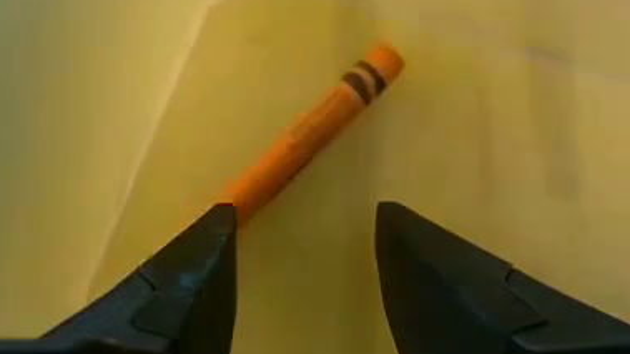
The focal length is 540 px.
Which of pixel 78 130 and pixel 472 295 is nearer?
pixel 472 295

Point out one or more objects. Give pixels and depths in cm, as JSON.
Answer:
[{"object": "orange crayon", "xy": [308, 133], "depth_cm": 11.2}]

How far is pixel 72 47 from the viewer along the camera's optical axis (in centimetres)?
11.7

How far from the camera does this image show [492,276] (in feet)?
0.252

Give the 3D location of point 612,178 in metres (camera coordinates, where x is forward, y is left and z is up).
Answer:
(0.115, -0.060, 0.000)

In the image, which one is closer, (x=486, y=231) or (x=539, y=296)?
(x=539, y=296)

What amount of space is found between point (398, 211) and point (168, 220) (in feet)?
0.155

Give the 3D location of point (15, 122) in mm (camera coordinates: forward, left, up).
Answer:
(114, 67, 12)

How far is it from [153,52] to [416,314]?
0.078 m

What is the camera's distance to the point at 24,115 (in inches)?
4.51

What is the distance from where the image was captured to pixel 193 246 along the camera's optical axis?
0.084 metres

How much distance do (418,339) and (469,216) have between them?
3.4cm

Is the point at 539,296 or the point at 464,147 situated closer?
the point at 539,296

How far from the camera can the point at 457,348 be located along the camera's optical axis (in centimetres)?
7.6

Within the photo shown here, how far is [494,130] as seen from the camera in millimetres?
116

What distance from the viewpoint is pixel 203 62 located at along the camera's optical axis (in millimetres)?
117

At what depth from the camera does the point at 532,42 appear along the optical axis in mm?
119
